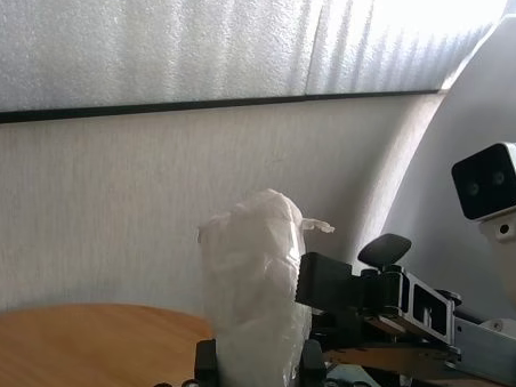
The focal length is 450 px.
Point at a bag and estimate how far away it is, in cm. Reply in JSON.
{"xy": [259, 293], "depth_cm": 16.7}
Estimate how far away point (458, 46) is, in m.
1.236
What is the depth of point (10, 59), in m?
0.428
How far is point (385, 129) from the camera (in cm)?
117.4
